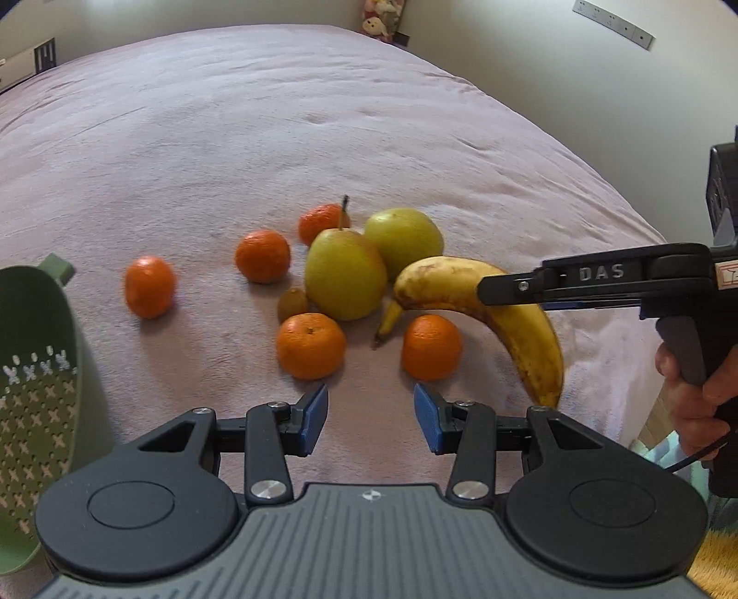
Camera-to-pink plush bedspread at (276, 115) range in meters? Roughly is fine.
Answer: 0.46
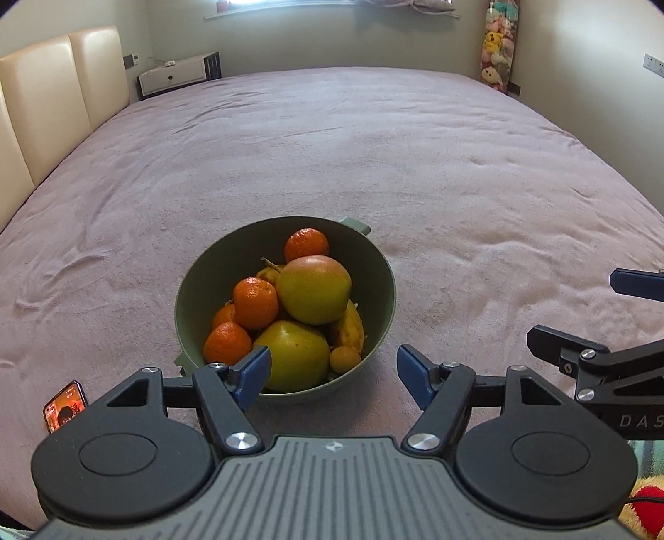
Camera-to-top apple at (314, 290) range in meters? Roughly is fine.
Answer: 0.26
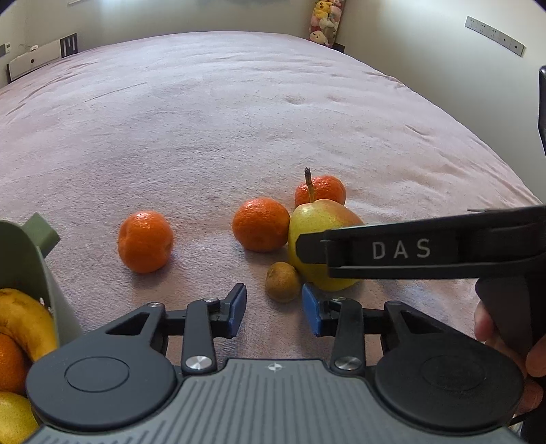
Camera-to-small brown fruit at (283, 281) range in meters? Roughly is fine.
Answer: 0.17
